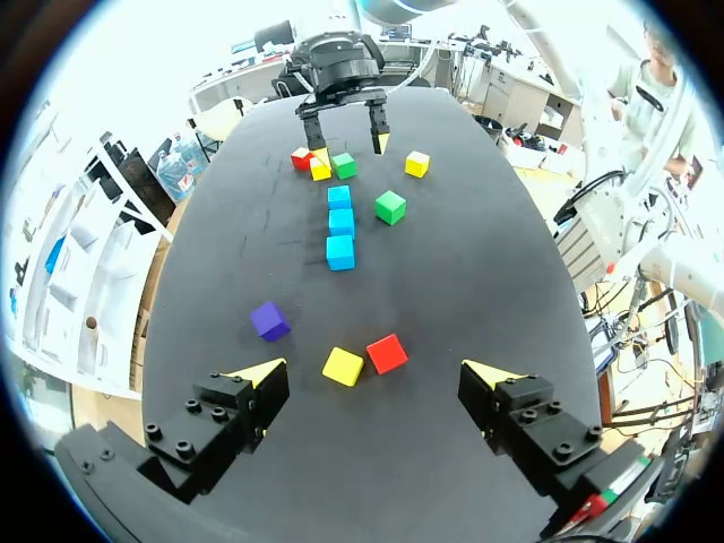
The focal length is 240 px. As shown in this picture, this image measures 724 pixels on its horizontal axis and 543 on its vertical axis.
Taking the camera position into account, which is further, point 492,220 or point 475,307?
point 492,220

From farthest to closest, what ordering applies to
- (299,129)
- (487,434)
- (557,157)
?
(557,157), (299,129), (487,434)

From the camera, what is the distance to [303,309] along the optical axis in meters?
0.271

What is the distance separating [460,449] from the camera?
0.191m

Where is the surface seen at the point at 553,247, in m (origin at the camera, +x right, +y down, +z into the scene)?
(0.295, -0.048, 0.304)

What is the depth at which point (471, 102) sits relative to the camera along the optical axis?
2.002 metres

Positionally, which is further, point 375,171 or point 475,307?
point 375,171

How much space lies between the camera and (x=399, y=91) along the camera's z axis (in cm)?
57.8

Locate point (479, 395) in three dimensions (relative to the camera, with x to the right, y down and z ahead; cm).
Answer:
(4.4, 4.9, 8.3)

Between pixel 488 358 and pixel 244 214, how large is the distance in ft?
1.344

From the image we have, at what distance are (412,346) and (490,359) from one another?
0.306 ft

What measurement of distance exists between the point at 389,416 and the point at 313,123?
37.2 centimetres

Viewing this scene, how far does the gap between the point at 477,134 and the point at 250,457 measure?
721mm

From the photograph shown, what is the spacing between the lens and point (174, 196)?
4.712ft

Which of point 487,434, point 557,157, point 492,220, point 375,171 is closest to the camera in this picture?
point 487,434

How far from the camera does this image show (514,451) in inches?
1.92

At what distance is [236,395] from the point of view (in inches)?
2.40

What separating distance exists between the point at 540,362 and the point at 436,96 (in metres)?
0.742

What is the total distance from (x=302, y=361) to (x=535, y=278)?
32.2 centimetres

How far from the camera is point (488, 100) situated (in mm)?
1503

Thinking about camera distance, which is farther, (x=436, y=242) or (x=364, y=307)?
(x=436, y=242)

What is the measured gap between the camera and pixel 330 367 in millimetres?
213

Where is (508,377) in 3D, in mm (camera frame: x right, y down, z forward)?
(55, 41, 79)
